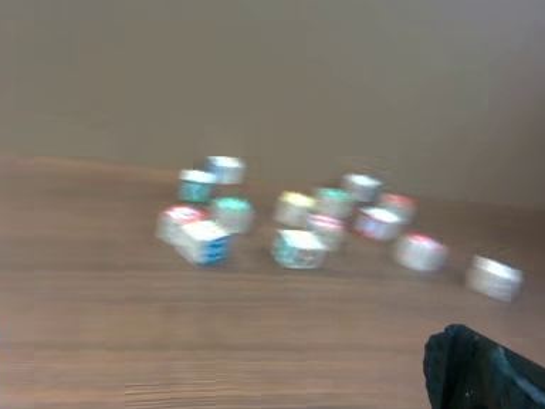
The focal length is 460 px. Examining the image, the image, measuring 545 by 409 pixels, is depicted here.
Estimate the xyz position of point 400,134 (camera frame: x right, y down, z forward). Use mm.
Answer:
(192, -107, 722)

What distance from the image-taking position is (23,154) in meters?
0.55

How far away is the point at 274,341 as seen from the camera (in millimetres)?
386

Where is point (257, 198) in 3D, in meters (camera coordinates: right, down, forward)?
(-0.021, -0.009, 0.610)

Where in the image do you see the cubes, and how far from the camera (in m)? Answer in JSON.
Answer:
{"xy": [301, 247], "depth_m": 0.484}

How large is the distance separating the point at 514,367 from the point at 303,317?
35.3 cm

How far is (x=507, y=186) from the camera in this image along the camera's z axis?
846 millimetres

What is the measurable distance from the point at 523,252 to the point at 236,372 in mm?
501

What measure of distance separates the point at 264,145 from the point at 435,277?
0.28 m

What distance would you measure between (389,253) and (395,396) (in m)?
0.22

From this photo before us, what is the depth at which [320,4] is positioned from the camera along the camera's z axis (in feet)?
1.91

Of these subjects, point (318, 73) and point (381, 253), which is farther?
point (318, 73)

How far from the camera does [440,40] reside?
2.162 feet

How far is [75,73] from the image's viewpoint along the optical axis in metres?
0.53

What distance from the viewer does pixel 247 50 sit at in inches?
22.96

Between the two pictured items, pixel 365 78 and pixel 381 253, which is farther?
pixel 365 78

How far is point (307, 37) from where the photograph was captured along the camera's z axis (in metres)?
0.60

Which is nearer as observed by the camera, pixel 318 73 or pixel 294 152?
pixel 318 73
